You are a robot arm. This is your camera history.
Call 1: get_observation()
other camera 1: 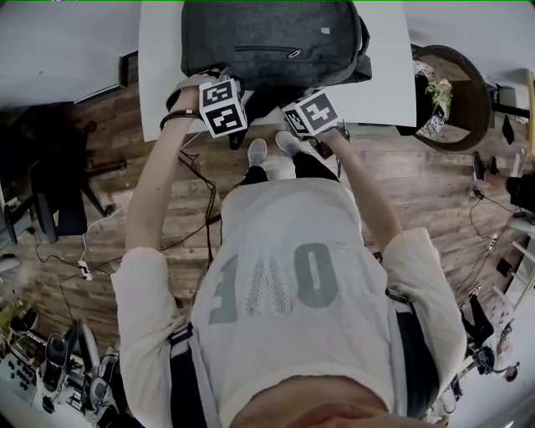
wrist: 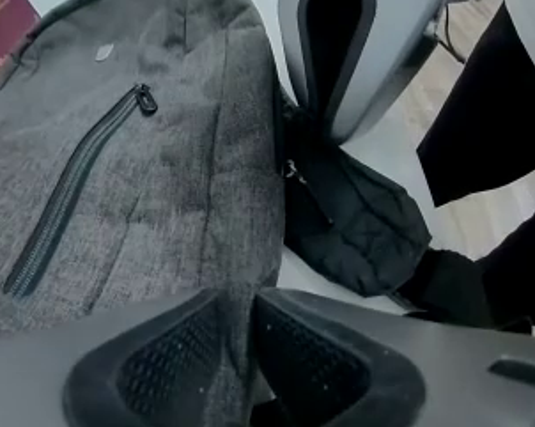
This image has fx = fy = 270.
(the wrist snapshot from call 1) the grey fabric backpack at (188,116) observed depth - 14.7 cm.
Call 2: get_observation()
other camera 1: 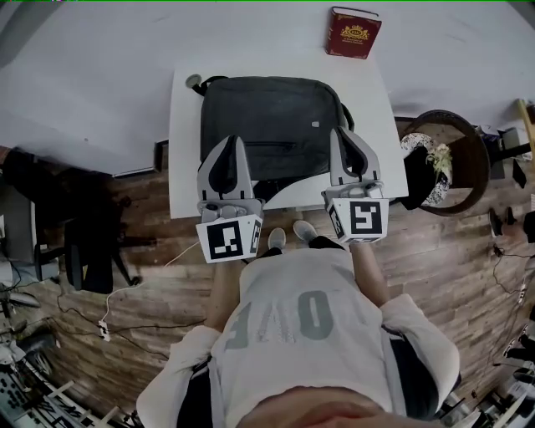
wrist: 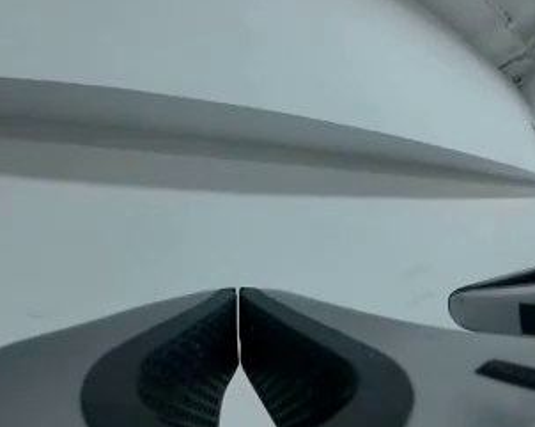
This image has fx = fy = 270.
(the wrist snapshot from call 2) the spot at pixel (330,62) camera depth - 79.4 cm.
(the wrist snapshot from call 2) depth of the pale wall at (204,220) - 63.5 cm.
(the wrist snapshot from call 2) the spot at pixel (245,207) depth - 69.2 cm.
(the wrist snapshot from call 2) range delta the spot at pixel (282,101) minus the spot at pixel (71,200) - 13.8 cm.
